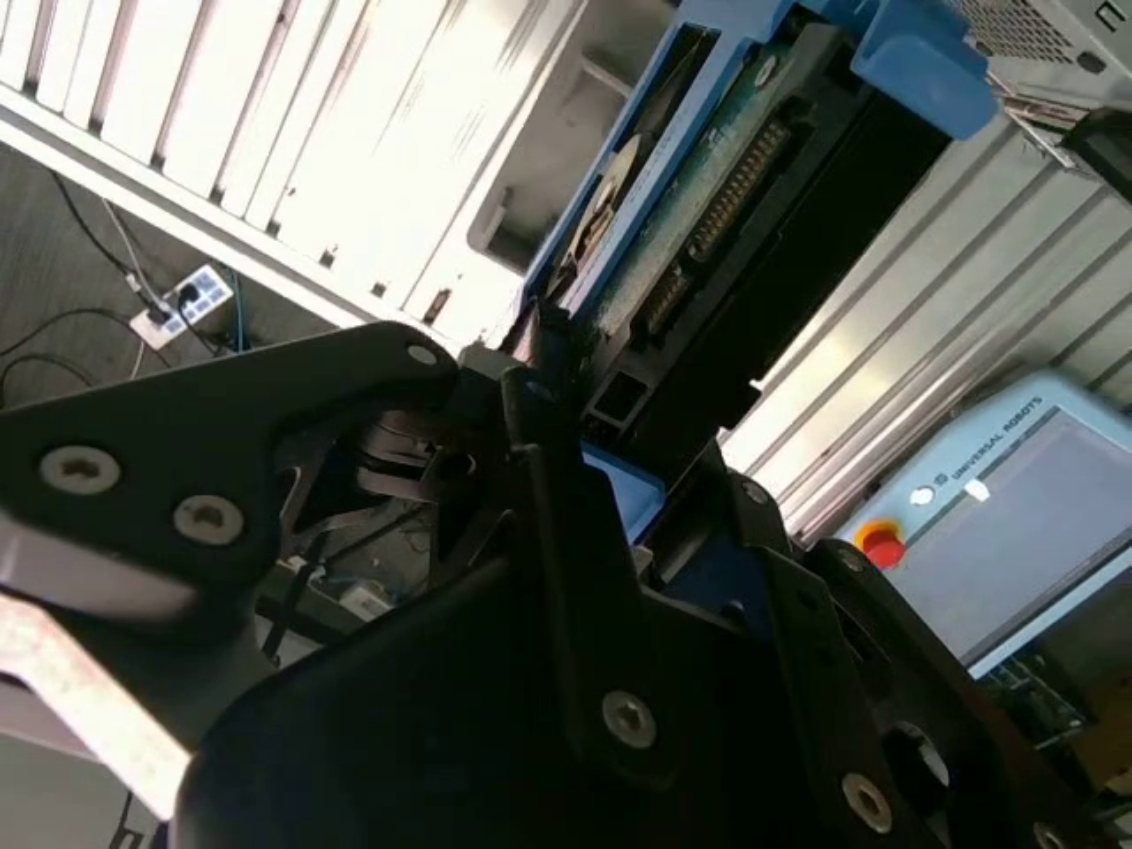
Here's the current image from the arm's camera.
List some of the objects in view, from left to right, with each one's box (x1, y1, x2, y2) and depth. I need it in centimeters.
1. white power strip: [129, 265, 233, 350], 137.0 cm
2. blue plastic holder: [524, 0, 998, 322], 9.1 cm
3. blue plastic holder: [582, 444, 665, 543], 12.6 cm

